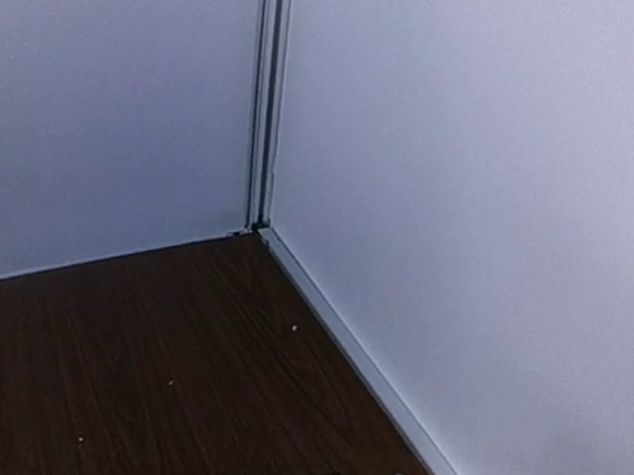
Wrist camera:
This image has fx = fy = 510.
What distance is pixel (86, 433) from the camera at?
415mm.
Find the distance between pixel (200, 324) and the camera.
561mm.
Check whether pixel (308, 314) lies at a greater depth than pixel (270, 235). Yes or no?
No.
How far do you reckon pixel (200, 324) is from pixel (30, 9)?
420mm.
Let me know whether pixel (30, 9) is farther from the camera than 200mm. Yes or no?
Yes.
